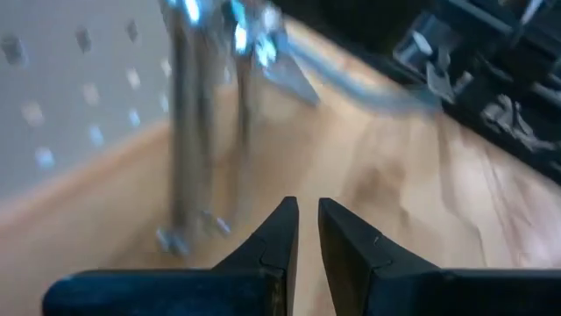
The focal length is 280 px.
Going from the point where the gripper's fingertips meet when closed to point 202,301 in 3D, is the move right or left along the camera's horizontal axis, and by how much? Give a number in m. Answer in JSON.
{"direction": "left", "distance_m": 0.020}

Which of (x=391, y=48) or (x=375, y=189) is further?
(x=375, y=189)

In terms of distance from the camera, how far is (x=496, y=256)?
0.257m

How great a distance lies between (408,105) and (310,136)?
254mm

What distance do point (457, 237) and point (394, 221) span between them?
71 mm

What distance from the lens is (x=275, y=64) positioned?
1.004 ft

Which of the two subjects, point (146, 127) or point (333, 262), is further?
point (146, 127)

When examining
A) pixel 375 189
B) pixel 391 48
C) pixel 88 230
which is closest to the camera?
pixel 88 230

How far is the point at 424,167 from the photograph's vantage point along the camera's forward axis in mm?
324

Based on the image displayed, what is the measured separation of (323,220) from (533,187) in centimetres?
48.5

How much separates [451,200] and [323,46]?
31.8cm

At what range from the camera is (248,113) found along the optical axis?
257 mm

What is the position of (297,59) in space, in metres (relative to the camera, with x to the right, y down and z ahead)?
(0.020, -0.143, 0.399)

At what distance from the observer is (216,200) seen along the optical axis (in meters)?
0.178

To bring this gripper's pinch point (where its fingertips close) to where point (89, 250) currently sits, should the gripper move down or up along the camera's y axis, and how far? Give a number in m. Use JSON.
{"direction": "down", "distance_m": 0.023}

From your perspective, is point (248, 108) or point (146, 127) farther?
point (248, 108)

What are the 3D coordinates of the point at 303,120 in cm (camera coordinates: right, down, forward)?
(2.1, -4.1, 28.9)

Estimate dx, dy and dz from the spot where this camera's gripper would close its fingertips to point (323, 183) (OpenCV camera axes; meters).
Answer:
(0.022, 0.000, 0.122)

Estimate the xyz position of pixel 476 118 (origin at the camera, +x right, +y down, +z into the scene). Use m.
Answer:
(0.331, -0.071, 0.482)

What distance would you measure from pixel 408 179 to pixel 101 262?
0.880ft

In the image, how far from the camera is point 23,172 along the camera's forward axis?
0.122 metres

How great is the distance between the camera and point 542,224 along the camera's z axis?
343mm

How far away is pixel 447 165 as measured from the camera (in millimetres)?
353

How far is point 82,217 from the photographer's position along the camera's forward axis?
13.9 cm

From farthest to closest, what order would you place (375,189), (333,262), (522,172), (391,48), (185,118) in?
(522,172), (375,189), (185,118), (391,48), (333,262)

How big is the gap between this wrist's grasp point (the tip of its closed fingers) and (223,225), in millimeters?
76
